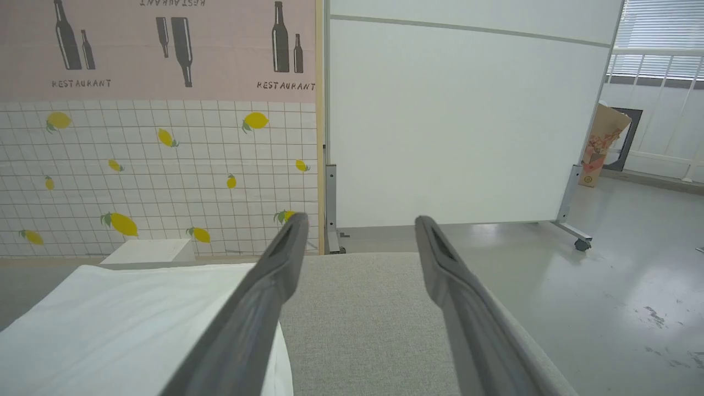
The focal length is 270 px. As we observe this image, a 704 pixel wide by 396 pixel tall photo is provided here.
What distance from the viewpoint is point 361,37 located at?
3.122 feet

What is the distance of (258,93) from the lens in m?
0.823

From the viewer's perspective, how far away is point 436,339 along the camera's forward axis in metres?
0.337

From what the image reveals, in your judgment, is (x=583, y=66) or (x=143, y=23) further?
(x=583, y=66)

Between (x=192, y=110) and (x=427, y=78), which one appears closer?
(x=192, y=110)

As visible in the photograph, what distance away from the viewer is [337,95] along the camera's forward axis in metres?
1.009

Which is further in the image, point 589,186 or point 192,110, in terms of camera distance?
point 589,186

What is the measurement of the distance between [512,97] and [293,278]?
1291 mm

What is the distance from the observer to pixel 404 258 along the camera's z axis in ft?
1.715

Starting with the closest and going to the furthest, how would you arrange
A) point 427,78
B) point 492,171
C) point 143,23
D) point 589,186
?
1. point 143,23
2. point 427,78
3. point 492,171
4. point 589,186

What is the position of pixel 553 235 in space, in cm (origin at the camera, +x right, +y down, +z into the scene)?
(104.0, 19.3, 137.1)

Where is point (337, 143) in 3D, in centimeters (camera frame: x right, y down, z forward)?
(-5.3, -21.4, 107.3)

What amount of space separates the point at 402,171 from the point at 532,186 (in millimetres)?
643

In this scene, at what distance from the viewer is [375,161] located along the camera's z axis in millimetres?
1118

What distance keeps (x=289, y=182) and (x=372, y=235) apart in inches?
22.21

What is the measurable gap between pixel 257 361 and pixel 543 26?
55.39 inches

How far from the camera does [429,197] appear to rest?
1.210m

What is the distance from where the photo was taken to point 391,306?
38.6 cm

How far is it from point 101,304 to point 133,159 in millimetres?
662

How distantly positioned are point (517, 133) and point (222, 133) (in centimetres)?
116.4

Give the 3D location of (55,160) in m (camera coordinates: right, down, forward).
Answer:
(-0.944, -0.120, 0.821)

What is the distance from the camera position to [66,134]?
2.615 feet

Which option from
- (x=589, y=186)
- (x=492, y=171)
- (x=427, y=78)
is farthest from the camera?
(x=589, y=186)
